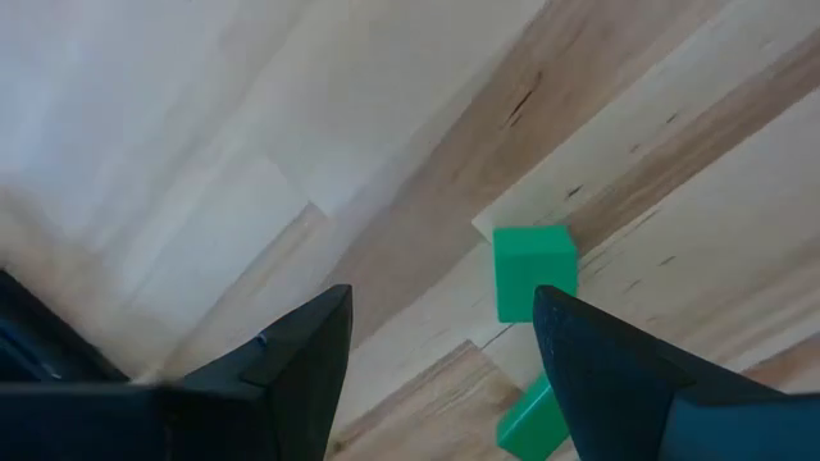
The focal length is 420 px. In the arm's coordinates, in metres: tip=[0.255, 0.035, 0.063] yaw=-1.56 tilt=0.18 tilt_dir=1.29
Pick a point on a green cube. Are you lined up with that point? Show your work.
Green cube: pixel (533, 250)
Where the gripper would land: (467, 223)
Gap right in the picture ~ 0.027 m
Gap up in the picture ~ -0.003 m
Picture right, in the arm's axes = (cos(yaw), sin(yaw)) = (cos(-1.56), sin(-1.56)) = (0.011, -1.000)
Picture up, in the arm's axes = (-sin(yaw), cos(yaw)) = (1.000, 0.011)
Move = gap right * picture right + gap up * picture up = 0.027 * (0.011, -1.000) + (-0.003) * (1.000, 0.011) = (-0.003, -0.027) m
Goal = tip + move = (0.255, 0.035) + (-0.003, -0.027) = (0.252, 0.008) m
Length of the move = sqrt((-0.003)**2 + (-0.027)**2) = 0.027 m
Lined up (within 0.02 m)? 0.027 >= 0.02, so no
